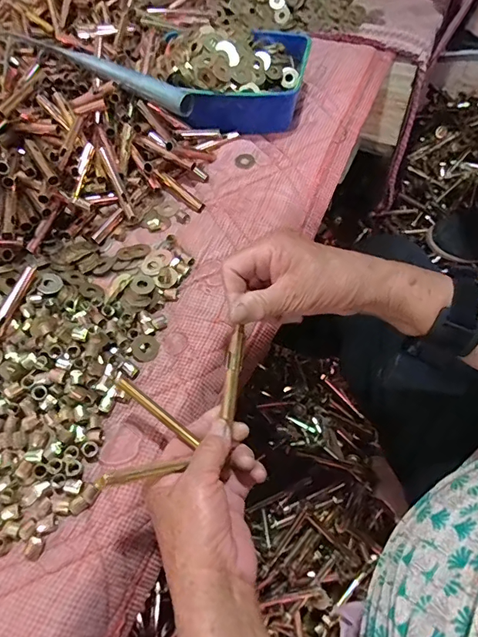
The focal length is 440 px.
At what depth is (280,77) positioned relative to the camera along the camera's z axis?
0.57 meters

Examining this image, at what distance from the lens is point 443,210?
1.03 metres

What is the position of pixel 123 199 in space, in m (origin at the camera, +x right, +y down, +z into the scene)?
(-0.129, -0.133, 0.497)

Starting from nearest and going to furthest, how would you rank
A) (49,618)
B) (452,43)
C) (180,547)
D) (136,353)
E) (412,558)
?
1. (180,547)
2. (49,618)
3. (412,558)
4. (136,353)
5. (452,43)

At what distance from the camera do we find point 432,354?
1.191 feet

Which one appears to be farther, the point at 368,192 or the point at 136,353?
the point at 368,192

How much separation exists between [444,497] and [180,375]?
0.26m

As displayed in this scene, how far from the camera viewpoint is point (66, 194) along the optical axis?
0.48 m

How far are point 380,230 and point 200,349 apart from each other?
0.80 metres

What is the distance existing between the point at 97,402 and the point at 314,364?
21.45 inches

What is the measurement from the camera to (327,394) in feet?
2.54

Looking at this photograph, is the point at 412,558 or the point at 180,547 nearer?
the point at 180,547

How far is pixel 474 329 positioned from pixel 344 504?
41.2 cm

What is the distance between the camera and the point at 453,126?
1.05 metres

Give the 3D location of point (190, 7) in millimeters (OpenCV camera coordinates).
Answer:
(-79, -510, 727)

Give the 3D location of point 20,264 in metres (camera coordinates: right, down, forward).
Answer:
(-0.221, -0.054, 0.448)

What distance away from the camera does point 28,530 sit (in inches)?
13.38

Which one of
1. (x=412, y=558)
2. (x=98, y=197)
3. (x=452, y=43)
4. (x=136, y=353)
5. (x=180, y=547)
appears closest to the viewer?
(x=180, y=547)

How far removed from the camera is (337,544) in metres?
0.61

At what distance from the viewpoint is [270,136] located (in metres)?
0.57

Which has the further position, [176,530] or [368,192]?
[368,192]

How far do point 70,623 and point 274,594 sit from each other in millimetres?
372

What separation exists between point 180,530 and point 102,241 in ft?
1.09
